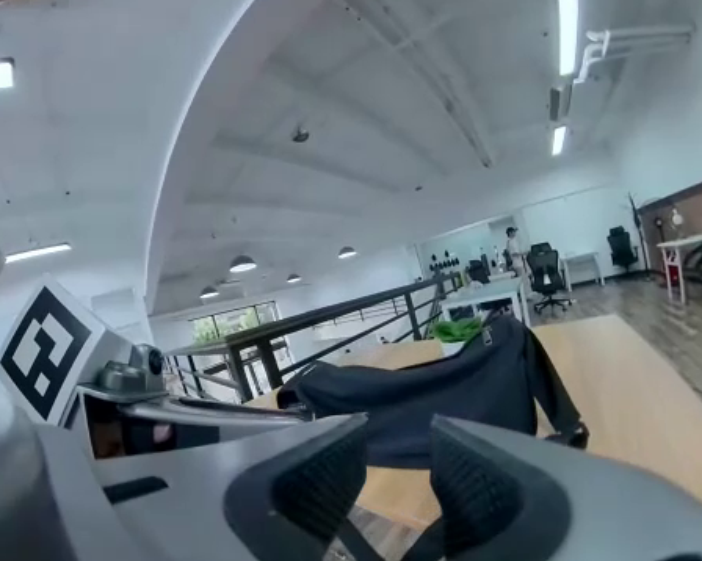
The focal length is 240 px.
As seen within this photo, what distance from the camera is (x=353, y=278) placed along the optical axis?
636.4 cm

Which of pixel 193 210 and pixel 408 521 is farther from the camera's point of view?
pixel 193 210

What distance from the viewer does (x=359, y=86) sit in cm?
260.4

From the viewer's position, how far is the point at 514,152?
14.053 feet

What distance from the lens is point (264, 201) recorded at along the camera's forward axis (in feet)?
15.951

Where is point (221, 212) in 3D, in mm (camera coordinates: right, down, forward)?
(-2585, -1364, 4520)

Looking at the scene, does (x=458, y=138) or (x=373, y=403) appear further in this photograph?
(x=458, y=138)

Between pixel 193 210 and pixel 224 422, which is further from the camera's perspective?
pixel 193 210

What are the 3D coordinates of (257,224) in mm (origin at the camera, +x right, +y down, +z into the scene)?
(-2155, -1284, 5397)

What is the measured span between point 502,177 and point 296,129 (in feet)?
15.784

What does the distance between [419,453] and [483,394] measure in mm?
125

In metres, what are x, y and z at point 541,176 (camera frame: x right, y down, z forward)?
(4.107, -2.463, 4.046)

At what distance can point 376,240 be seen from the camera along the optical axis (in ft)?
20.763

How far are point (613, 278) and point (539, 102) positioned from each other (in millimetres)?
3680

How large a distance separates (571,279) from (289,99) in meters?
6.008

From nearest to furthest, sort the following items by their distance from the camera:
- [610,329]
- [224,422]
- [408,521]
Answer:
[224,422]
[408,521]
[610,329]

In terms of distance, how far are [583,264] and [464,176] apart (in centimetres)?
353.2

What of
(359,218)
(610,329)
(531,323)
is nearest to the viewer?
(610,329)

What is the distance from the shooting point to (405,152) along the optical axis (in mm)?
4347

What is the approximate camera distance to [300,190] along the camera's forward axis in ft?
16.172

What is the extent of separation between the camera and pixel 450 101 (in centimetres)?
276.0

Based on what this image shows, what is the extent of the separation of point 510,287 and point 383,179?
4.198m

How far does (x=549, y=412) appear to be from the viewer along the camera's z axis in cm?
22.1
